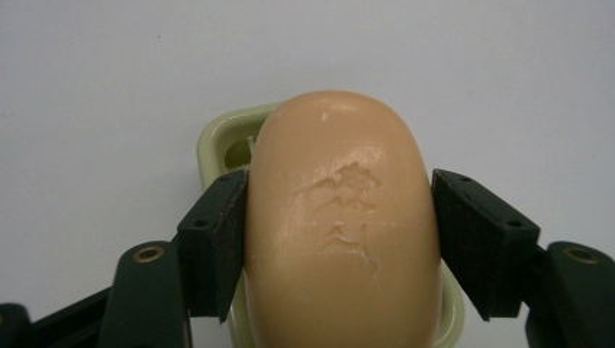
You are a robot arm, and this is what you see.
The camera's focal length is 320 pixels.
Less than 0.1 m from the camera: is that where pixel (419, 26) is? No
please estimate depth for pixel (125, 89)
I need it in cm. 19.0 cm
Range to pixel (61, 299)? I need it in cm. 13.6 cm
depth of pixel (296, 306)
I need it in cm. 7.2 cm
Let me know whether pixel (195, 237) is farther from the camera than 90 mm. No
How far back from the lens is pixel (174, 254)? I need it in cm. 6.5 cm
